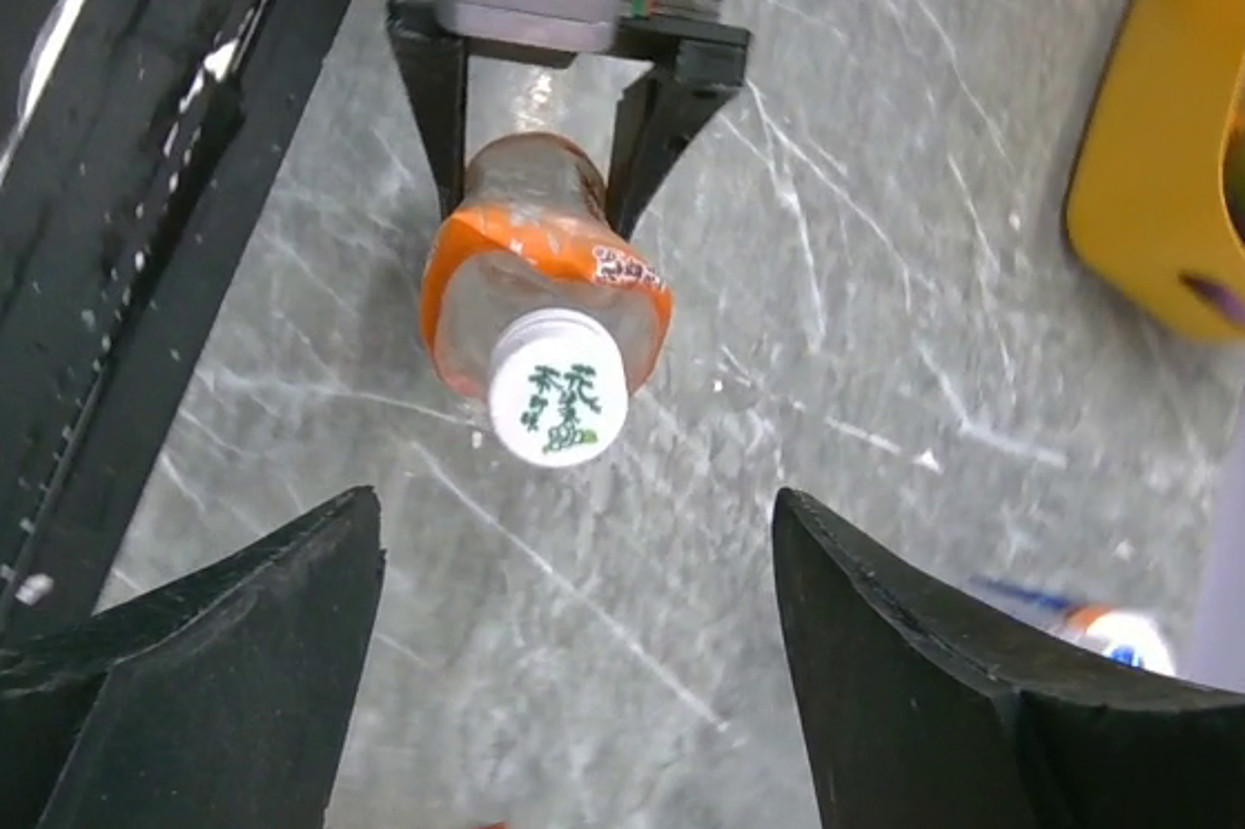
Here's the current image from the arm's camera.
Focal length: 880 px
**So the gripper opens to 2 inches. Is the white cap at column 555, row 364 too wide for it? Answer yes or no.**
No.

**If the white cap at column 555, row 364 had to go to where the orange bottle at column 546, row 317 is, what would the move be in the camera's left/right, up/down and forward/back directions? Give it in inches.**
0.1 to the left, then 0.4 up, then 0.4 forward

